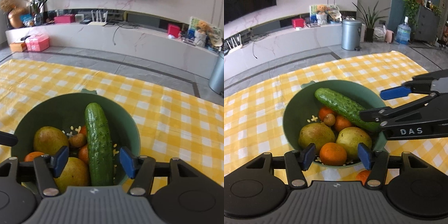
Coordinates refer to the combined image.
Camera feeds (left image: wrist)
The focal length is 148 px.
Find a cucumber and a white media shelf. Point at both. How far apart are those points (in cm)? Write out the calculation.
Cucumber: pixel (99, 143), depth ≈ 20.8 cm
White media shelf: pixel (116, 36), depth ≈ 142.3 cm
Difference across the image ≈ 90.1 cm
Depth difference = 142.3 - 20.8 = 121.5 cm
Total distance = √(difference across the image² + depth difference²) = √(90.1² + 121.5²) = 151.3 cm
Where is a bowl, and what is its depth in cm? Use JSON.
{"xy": [57, 111], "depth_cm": 28.0}
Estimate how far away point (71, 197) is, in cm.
4.9
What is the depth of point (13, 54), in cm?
178.8
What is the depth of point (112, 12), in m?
1.45
